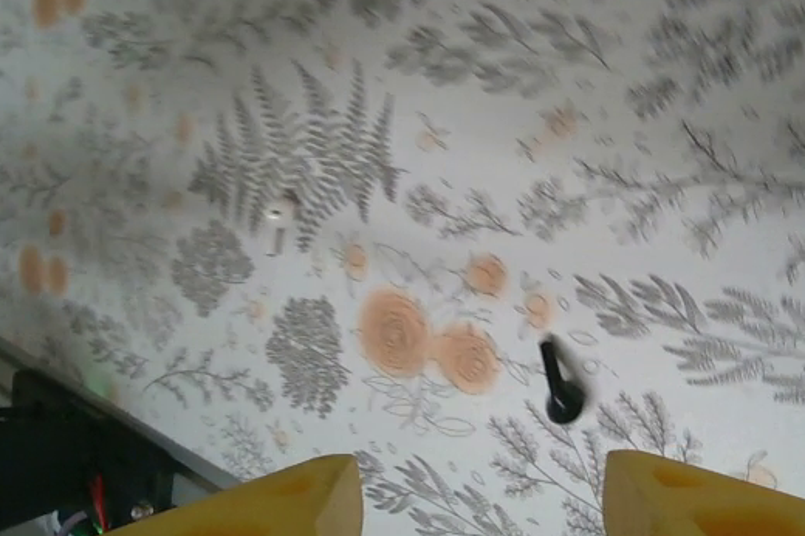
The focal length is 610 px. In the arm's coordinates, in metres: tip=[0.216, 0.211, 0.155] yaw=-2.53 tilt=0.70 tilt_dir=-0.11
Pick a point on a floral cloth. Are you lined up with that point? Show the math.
Floral cloth: at (327, 141)
Spot straight below the gripper: (692, 346)
Gap right in the picture ≈ -0.173 m
Gap up in the picture ≈ 0.092 m
Picture right, in the arm's axes = (cos(yaw), sin(yaw)) = (cos(-2.53), sin(-2.53)) = (-0.819, -0.574)
Picture up, in the arm's axes = (-sin(yaw), cos(yaw)) = (0.574, -0.819)
Move = gap right × picture right + gap up × picture up = -0.173 × (-0.819, -0.574) + 0.092 × (0.574, -0.819) = (0.194, 0.024) m
Target = tip + move = (0.216, 0.211) + (0.194, 0.024) = (0.410, 0.235) m
Length of the move = √(0.194² + 0.024²) = 0.195 m
Lined up (within 0.02 m)? 0.195 ≥ 0.02, so no
